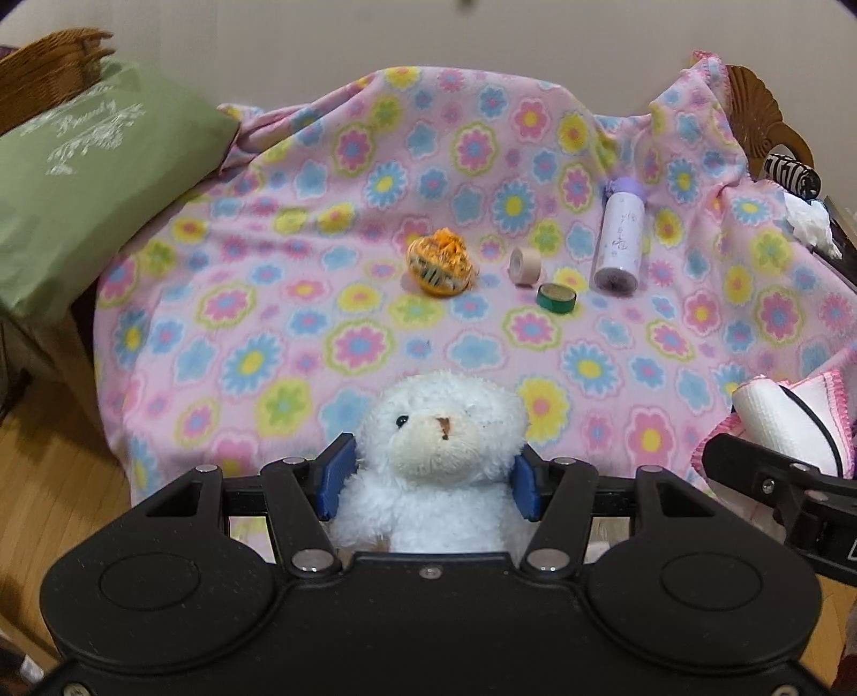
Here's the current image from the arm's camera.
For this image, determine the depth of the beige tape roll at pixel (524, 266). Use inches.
18.8 in
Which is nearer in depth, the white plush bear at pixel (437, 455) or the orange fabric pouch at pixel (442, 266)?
The white plush bear
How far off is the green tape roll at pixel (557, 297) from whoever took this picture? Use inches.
17.8 in
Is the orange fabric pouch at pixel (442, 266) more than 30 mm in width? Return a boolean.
True
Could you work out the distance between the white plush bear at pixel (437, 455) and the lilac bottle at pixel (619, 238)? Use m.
0.483 m
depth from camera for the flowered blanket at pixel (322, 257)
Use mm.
504 mm
